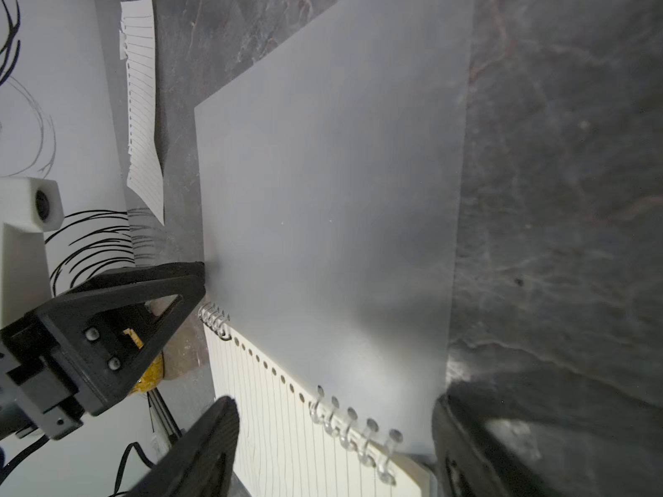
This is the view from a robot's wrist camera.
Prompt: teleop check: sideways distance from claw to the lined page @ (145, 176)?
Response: Looks like 249 millimeters to the left.

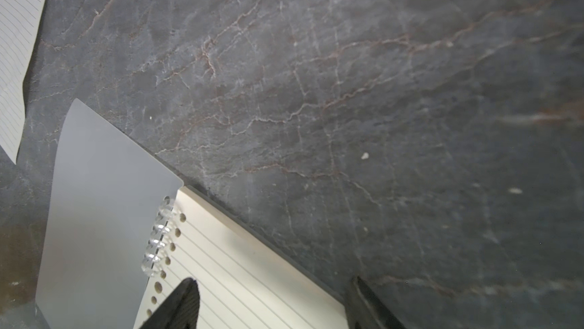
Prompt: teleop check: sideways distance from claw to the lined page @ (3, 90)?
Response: Looks like 329 millimeters to the left.

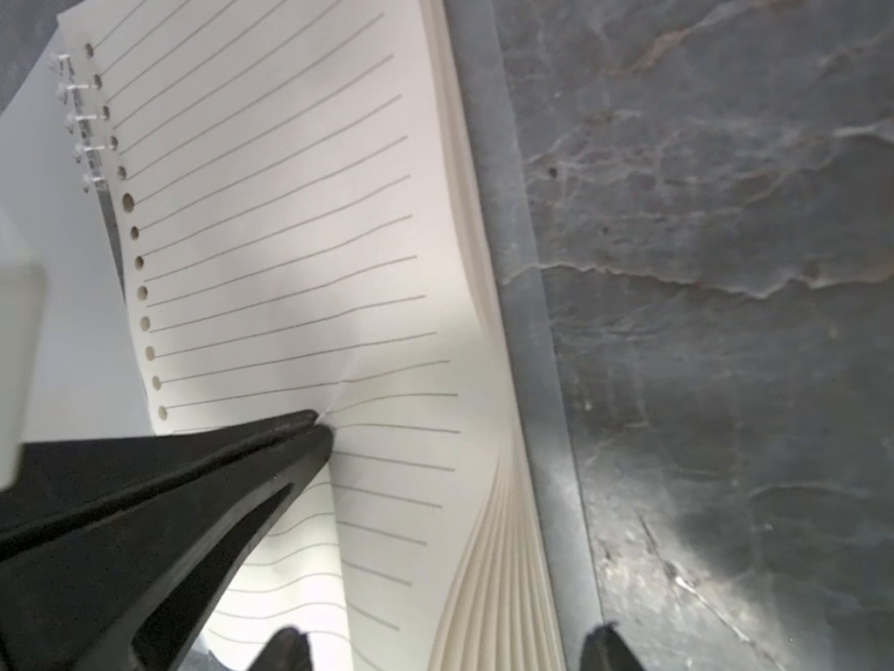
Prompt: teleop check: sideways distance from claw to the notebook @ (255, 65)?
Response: Looks like 50 millimeters to the left.

